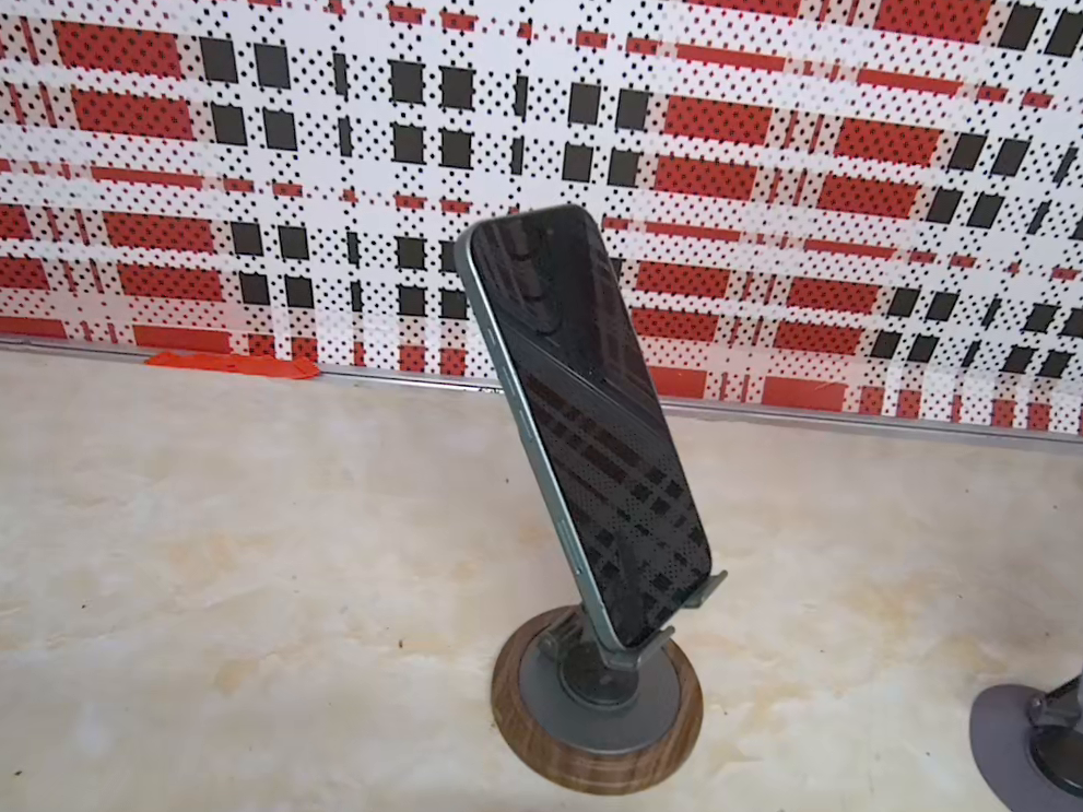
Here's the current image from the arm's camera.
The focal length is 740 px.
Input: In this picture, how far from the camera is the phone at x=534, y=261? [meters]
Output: 0.253 meters.
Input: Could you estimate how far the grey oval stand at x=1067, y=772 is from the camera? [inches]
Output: 12.7 inches.
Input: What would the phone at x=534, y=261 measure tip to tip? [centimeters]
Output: 14.6 centimeters.
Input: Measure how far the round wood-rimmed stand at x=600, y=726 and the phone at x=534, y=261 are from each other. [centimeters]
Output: 17.4 centimeters.
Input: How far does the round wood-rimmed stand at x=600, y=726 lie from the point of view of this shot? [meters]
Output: 0.305 meters.
